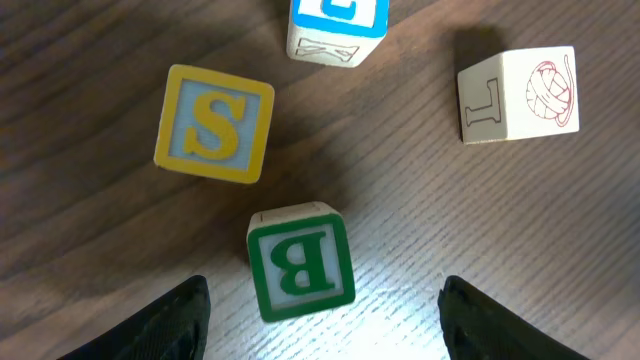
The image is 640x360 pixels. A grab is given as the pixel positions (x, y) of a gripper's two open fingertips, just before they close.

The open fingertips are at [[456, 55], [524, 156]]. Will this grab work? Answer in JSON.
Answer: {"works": true}

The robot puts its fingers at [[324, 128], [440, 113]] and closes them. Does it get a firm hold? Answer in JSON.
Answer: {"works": false, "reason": "misses"}

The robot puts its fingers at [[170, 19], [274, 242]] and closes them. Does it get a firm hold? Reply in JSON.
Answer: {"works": false, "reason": "blocked"}

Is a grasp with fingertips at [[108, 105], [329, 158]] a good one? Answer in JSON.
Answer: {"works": true}

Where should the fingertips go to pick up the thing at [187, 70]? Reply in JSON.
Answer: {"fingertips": [[144, 126], [297, 142]]}

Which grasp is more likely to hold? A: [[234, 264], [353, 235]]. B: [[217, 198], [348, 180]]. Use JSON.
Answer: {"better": "A", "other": "blocked"}

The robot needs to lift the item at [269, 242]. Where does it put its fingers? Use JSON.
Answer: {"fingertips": [[222, 263], [362, 232]]}

